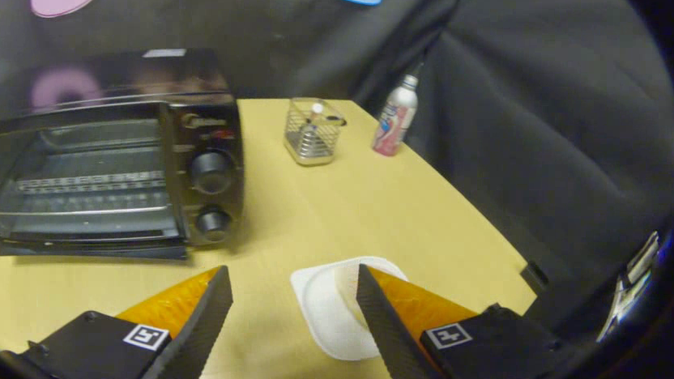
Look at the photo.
i need the depth for the wooden table at <296, 206>
Answer:
about 37.6cm
Need to know if the spot at <422, 192> is further from the camera than the spot at <353, 357>. Answer yes or no.
Answer:
yes
distance from camera to the spray bottle at <395, 116>?
Answer:
about 53.0cm
i need the depth for the spot at <432, 140>
Answer:
about 95.3cm
Is distance camera to the white dish at <331, 312> smaller than 40cm? Answer yes or no.
Answer:
yes
Hey, which is nearer the camera, the spot at <163, 308> or the spot at <286, 312>?
Answer:
the spot at <163, 308>
The spot at <187, 317> and the spot at <313, 52>: which one is nearer to the camera?
Answer:
the spot at <187, 317>
